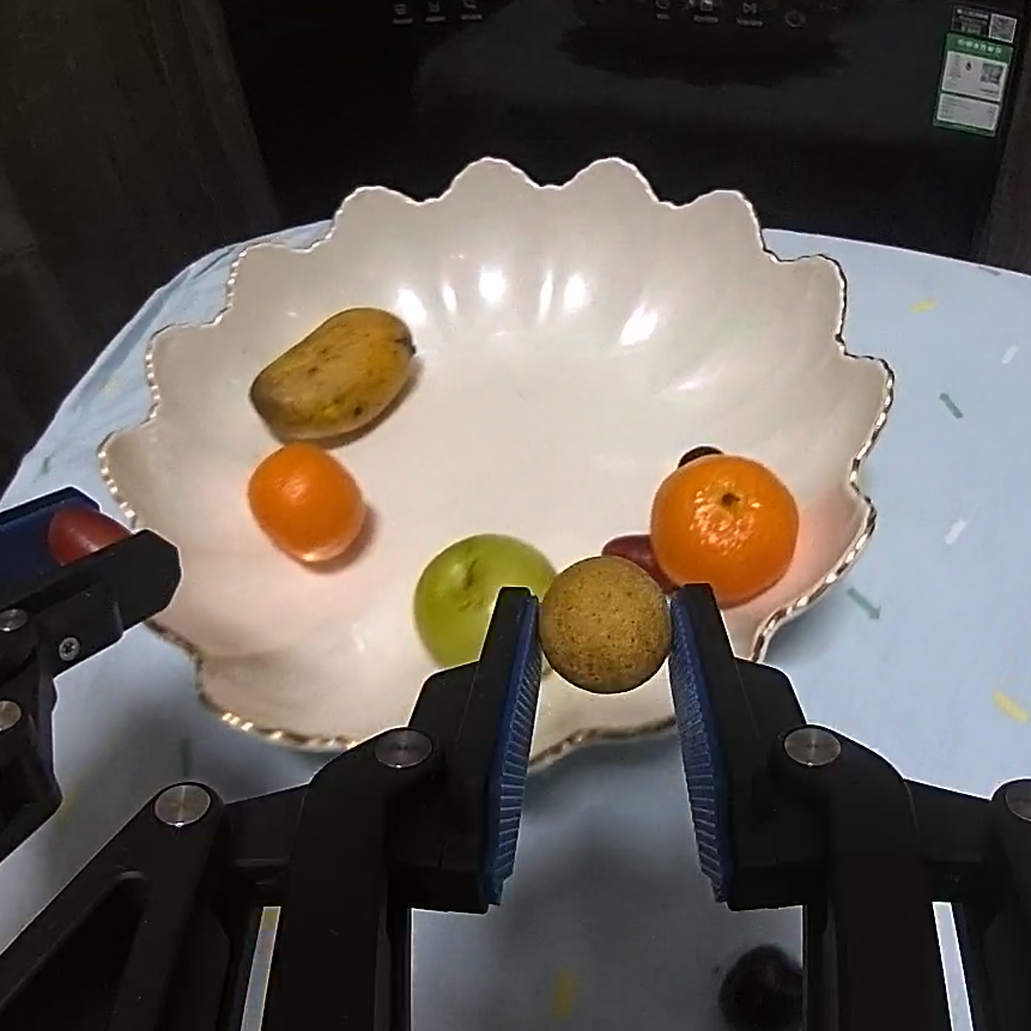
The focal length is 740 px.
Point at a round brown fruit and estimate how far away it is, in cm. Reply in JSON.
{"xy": [601, 613], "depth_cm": 11.1}
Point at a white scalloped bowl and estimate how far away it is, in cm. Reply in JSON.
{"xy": [594, 327], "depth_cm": 33.9}
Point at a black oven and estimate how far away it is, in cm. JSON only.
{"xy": [787, 24], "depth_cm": 40.6}
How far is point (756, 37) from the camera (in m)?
0.418
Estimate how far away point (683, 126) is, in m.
0.480
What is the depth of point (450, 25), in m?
0.460
